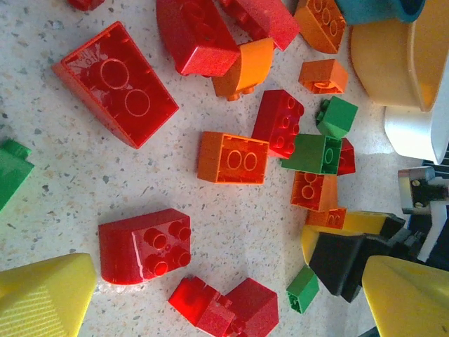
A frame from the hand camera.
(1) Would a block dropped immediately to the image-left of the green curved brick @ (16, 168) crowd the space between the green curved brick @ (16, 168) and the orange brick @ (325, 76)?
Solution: No.
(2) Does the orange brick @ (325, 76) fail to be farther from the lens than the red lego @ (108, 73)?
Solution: No.
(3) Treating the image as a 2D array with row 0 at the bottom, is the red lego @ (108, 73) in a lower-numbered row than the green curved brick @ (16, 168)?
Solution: No.
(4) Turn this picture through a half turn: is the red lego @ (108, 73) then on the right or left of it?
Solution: Right.
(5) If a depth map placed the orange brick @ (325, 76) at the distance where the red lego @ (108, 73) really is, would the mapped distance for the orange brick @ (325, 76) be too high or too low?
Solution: Too low.
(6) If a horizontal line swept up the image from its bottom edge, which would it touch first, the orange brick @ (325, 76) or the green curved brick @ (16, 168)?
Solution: The green curved brick.
